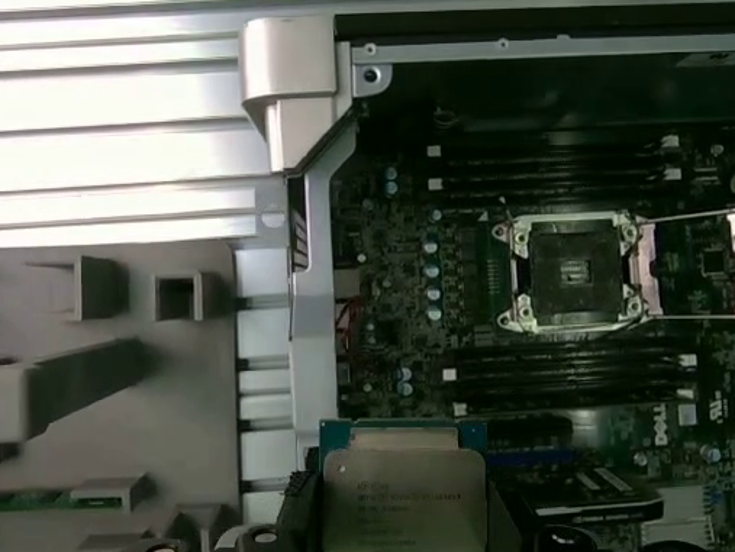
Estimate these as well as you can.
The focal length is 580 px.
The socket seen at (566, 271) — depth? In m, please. About 0.360 m.
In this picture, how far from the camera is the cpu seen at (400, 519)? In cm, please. Roughly 15.0 cm.
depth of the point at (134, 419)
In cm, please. It's 36.9 cm away.
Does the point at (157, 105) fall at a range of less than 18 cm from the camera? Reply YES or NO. NO.
